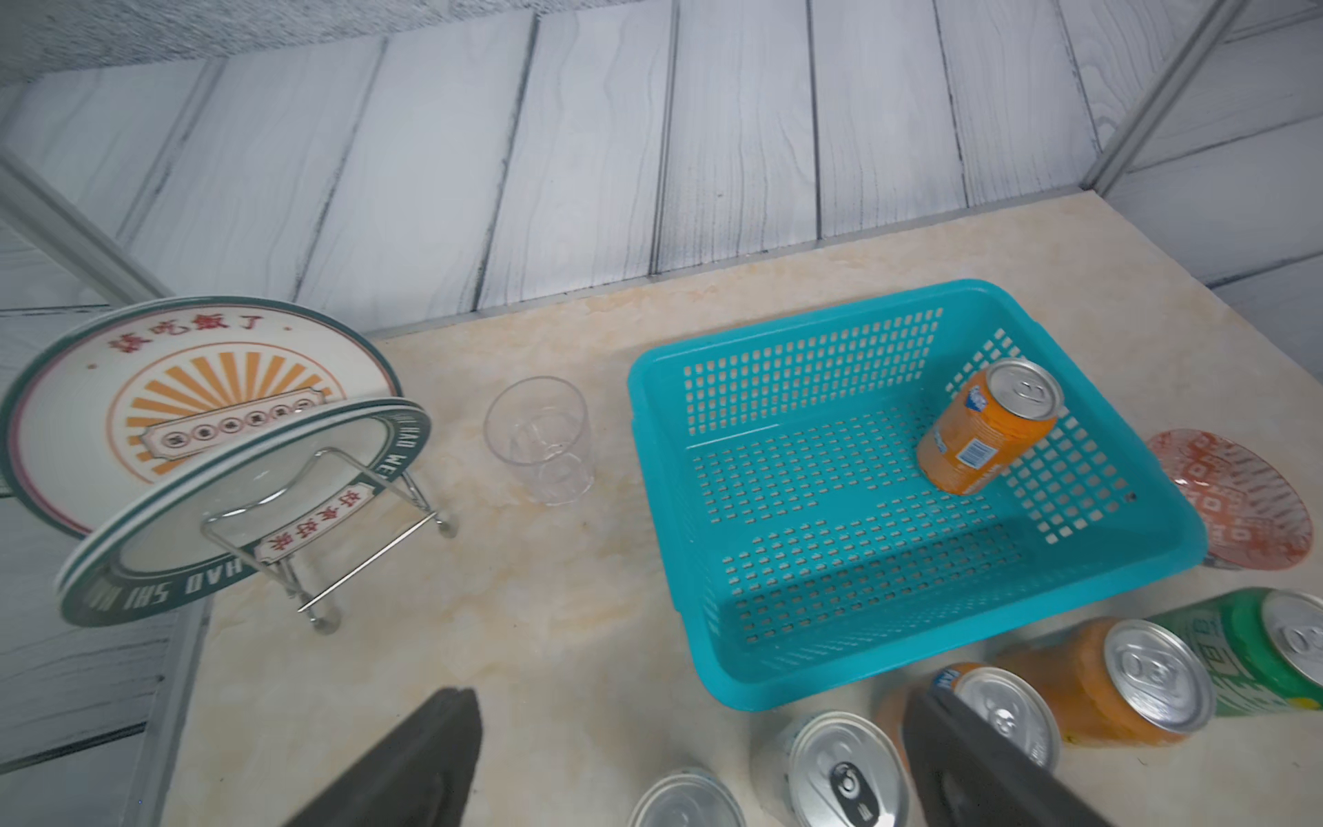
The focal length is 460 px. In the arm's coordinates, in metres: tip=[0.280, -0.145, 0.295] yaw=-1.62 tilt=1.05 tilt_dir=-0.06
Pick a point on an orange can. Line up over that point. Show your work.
Orange can: at (999, 415)
Spot straight below the gripper: (675, 744)
Offset right in the image ≈ 0.237 m
Offset up in the image ≈ 0.186 m
Image right, in the arm's axes = (cos(yaw), sin(yaw)) = (cos(-1.62), sin(-1.62)) = (-0.049, -0.999)
Image up, in the arm's axes = (-sin(yaw), cos(yaw)) = (0.999, -0.049)
Move = offset right * image right + offset up * image up = 0.237 * (-0.049, -0.999) + 0.186 * (0.999, -0.049) = (0.174, -0.246) m
Goal = tip + move = (0.280, -0.145) + (0.174, -0.246) = (0.454, -0.391) m
Length of the move = sqrt(0.174^2 + (-0.246)^2) = 0.301 m
Lined up to begin with (within 0.02 m)? 0.301 >= 0.02, so no
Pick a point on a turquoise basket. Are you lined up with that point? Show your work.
Turquoise basket: at (838, 573)
Spot straight below the gripper: (675, 744)
Offset right in the image ≈ 0.138 m
Offset up in the image ≈ 0.114 m
Image right, in the arm's axes = (cos(yaw), sin(yaw)) = (cos(-1.62), sin(-1.62)) = (-0.049, -0.999)
Image up, in the arm's axes = (-sin(yaw), cos(yaw)) = (0.999, -0.049)
Move = offset right * image right + offset up * image up = 0.138 * (-0.049, -0.999) + 0.114 * (0.999, -0.049) = (0.107, -0.143) m
Goal = tip + move = (0.280, -0.145) + (0.107, -0.143) = (0.387, -0.288) m
Length of the move = sqrt(0.107^2 + (-0.143)^2) = 0.179 m
Lined up (within 0.02 m)? 0.179 >= 0.02, so no
